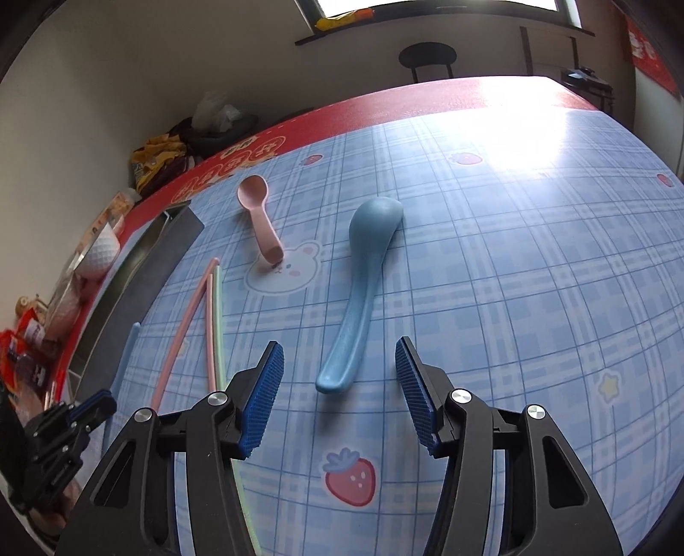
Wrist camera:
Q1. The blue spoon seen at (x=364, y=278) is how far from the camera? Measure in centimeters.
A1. Roughly 15.3 cm

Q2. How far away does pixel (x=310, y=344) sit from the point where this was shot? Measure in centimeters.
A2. Roughly 14.8 cm

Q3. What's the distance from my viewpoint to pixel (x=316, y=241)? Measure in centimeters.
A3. Roughly 20.0 cm

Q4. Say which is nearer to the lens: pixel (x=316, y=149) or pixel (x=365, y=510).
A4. Pixel (x=365, y=510)

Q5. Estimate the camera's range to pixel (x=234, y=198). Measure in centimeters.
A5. Roughly 31.6 cm

